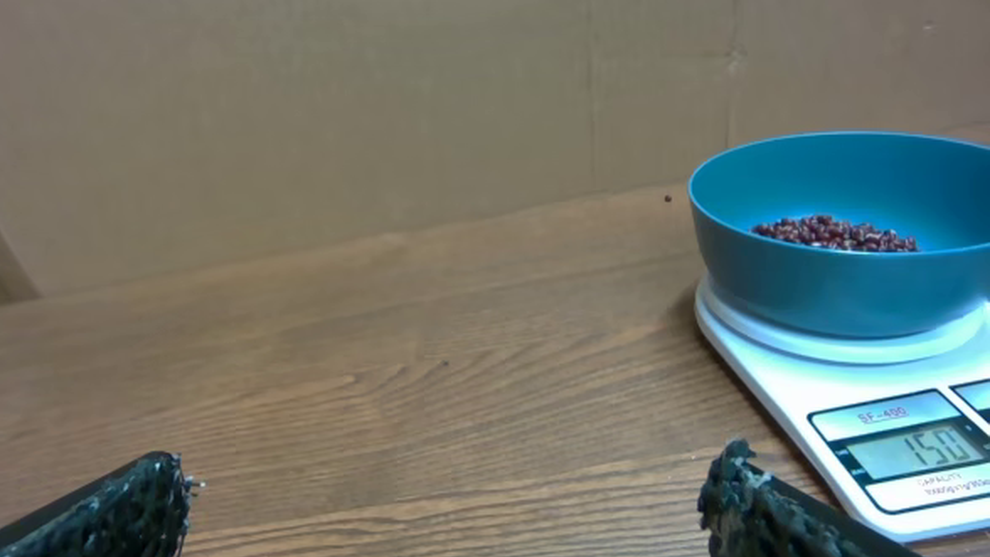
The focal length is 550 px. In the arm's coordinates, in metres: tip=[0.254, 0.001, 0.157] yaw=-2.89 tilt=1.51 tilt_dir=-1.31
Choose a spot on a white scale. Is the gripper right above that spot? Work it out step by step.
White scale: at (879, 401)
Where the gripper would land: below the picture
Error right in the picture ≈ 0.194 m
Error up in the picture ≈ 0.142 m
Picture right, in the arm's axes = (cos(yaw), sin(yaw)) = (cos(-2.89), sin(-2.89)) = (-0.969, -0.249)
Picture up, in the arm's axes = (-sin(yaw), cos(yaw)) = (0.249, -0.969)
Move = error right * picture right + error up * picture up = 0.194 * (-0.969, -0.249) + 0.142 * (0.249, -0.969) = (-0.153, -0.186) m
Target = tip + move = (0.254, 0.001) + (-0.153, -0.186) = (0.101, -0.185) m
Length of the move = sqrt((-0.153)^2 + (-0.186)^2) = 0.241 m
Lined up (within 0.02 m)? 0.241 >= 0.02, so no
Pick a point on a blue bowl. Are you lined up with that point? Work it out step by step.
Blue bowl: at (894, 180)
Where the gripper would land: below the picture
Error right in the picture ≈ 0.275 m
Error up in the picture ≈ 0.271 m
Picture right, in the arm's axes = (cos(yaw), sin(yaw)) = (cos(-2.89), sin(-2.89)) = (-0.969, -0.249)
Picture up, in the arm's axes = (-sin(yaw), cos(yaw)) = (0.249, -0.969)
Move = error right * picture right + error up * picture up = 0.275 * (-0.969, -0.249) + 0.271 * (0.249, -0.969) = (-0.199, -0.331) m
Target = tip + move = (0.254, 0.001) + (-0.199, -0.331) = (0.055, -0.330) m
Length of the move = sqrt((-0.199)^2 + (-0.331)^2) = 0.386 m
Lined up (within 0.02 m)? 0.386 >= 0.02, so no
